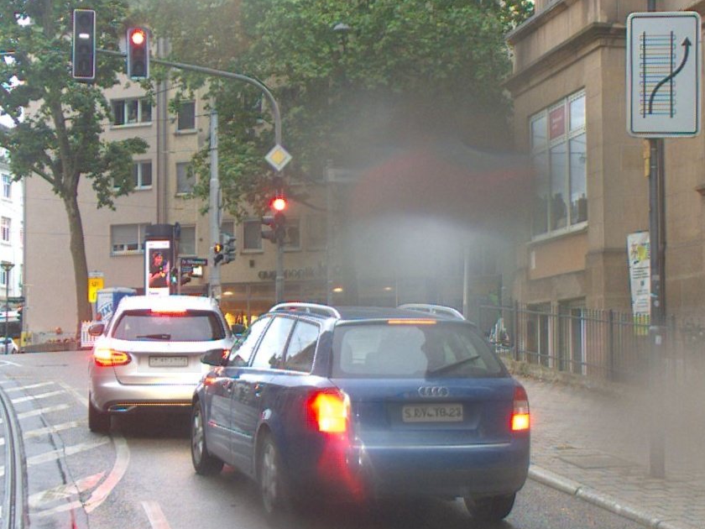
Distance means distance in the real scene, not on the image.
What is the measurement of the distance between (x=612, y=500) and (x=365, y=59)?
4467cm

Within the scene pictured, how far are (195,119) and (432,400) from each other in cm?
5839

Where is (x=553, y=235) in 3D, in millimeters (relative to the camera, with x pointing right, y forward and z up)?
(3434, 23370, 467)

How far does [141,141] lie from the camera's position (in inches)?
2290

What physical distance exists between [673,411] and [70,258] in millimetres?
53987

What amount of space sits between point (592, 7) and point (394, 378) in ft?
47.3

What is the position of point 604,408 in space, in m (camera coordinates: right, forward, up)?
(3.25, 17.55, -1.77)

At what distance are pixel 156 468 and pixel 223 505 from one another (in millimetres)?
2155

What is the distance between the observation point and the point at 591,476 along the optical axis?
37.1 feet

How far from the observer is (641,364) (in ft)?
66.8

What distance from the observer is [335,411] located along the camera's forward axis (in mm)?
8536

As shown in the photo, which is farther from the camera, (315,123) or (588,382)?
(315,123)

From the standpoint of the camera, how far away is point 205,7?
4636cm

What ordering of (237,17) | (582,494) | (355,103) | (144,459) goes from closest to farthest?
(582,494), (144,459), (237,17), (355,103)

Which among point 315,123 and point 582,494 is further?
point 315,123

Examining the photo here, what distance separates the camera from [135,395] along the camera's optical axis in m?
14.3

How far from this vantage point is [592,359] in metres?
21.6

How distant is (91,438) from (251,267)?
4892 cm

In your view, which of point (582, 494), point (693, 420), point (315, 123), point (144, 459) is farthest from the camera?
point (315, 123)

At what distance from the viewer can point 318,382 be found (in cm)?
865

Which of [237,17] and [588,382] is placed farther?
[237,17]

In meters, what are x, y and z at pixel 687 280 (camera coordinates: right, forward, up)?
(5.04, 20.58, -0.23)

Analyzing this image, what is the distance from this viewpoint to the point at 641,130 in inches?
454
